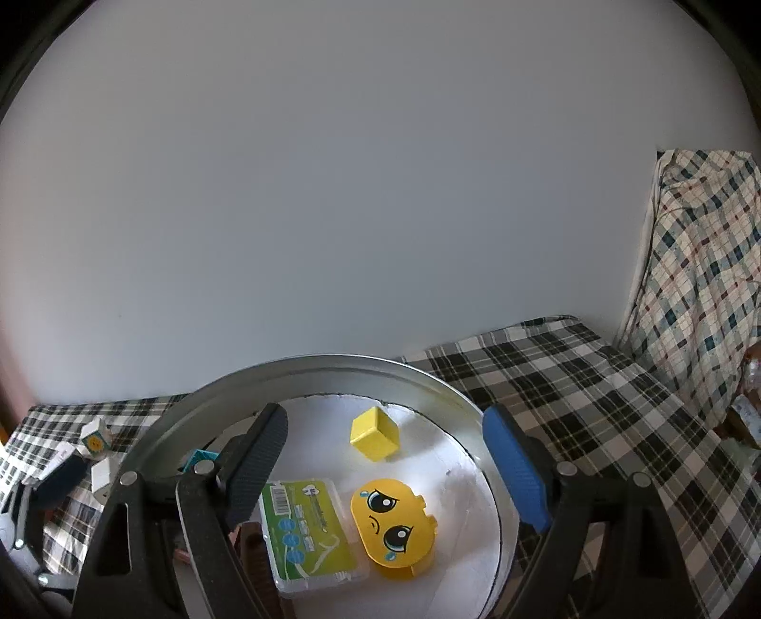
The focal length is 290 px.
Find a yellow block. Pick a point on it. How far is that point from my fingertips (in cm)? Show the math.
Where the fingertips would meet: pixel (385, 408), depth: about 12.9 cm
Yellow block: pixel (374, 431), depth: about 18.7 cm
Ahead = object depth - fingertip depth = 18.7 - 12.9 = 5.8 cm
Right of the fingertips: about -0.7 cm
Down from the fingertips: about 3.2 cm
Total distance = sqrt(ahead^2 + right^2 + down^2) = sqrt(5.8^2 + (-0.7)^2 + 3.2^2) = 6.7 cm
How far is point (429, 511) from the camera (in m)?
0.163
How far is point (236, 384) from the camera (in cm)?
23.2
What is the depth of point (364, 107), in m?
0.224
